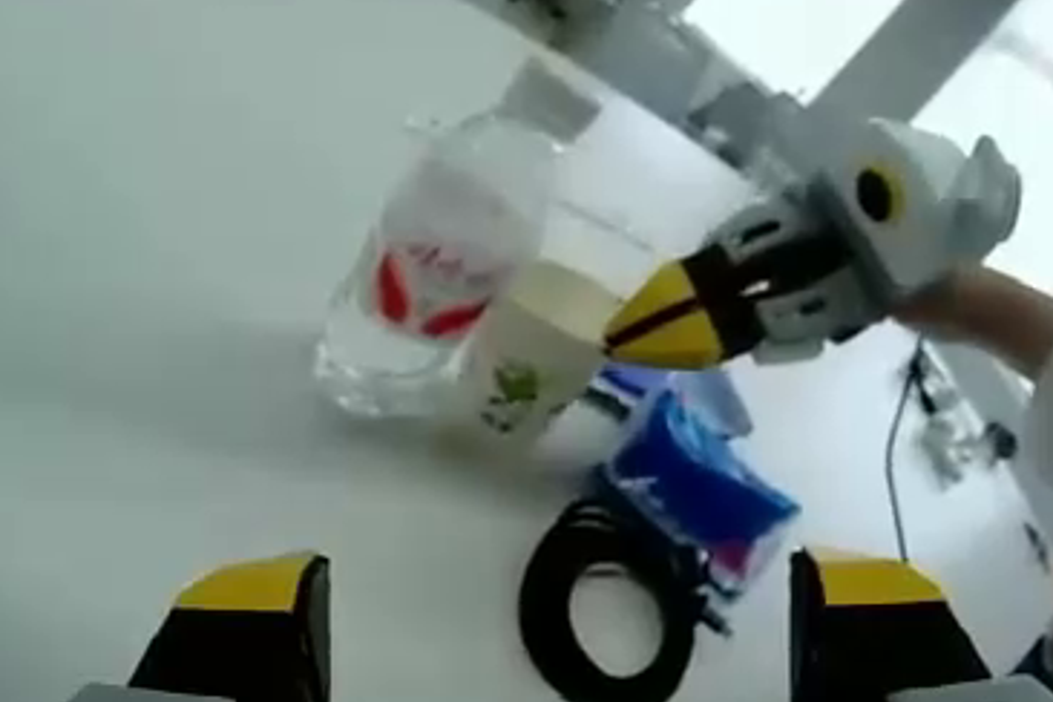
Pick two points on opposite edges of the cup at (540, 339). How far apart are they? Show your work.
Physical span ≈ 9.6 cm
Edges: (491, 439), (575, 271)
Span in the image = √((575 - 491)² + (439 - 271)²) = 188 px
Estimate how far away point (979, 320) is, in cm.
27.6
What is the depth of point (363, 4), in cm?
67.4
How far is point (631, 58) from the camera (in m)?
2.12
